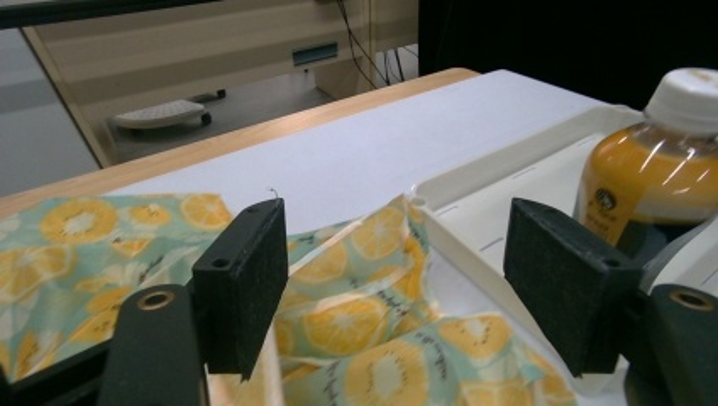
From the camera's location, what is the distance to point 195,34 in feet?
4.162

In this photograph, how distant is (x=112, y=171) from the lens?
0.464 m

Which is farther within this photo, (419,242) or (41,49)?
(41,49)

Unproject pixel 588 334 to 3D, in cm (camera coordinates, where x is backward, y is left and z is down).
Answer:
(-7.0, -4.4, 2.5)

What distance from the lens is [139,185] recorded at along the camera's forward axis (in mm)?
405

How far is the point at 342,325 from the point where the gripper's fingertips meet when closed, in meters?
0.128

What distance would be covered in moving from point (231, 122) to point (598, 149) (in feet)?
6.169

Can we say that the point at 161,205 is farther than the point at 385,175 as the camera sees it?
No

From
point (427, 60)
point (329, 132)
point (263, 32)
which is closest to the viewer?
point (329, 132)

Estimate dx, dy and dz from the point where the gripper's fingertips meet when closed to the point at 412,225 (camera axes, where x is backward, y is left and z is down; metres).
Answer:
(-0.137, -0.026, 0.013)

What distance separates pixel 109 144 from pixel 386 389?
1722mm

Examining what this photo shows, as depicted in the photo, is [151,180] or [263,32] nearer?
[151,180]

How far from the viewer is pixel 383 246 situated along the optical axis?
23.1cm

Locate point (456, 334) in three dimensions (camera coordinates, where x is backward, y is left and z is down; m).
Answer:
(-0.205, -0.054, 0.073)

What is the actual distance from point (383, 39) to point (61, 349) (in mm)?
1698

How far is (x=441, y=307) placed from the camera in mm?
264

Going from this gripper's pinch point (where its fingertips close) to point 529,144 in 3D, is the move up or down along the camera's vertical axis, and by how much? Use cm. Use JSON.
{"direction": "up", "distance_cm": 6.5}

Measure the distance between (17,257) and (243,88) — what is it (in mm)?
2184

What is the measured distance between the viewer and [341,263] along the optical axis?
0.227 meters

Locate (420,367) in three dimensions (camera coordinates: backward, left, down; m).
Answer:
(-0.187, -0.031, 0.084)

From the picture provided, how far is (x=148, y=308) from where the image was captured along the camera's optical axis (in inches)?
2.45

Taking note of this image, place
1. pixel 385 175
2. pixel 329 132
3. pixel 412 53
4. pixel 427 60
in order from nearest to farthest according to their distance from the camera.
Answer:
pixel 385 175 → pixel 329 132 → pixel 427 60 → pixel 412 53

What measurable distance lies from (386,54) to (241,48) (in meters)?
0.723

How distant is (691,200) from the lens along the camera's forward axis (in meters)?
0.157

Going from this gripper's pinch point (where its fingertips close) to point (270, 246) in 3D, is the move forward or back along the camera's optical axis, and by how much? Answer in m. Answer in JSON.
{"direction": "back", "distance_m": 0.025}

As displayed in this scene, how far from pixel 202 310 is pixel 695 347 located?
0.257ft

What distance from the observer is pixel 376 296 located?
0.223 metres
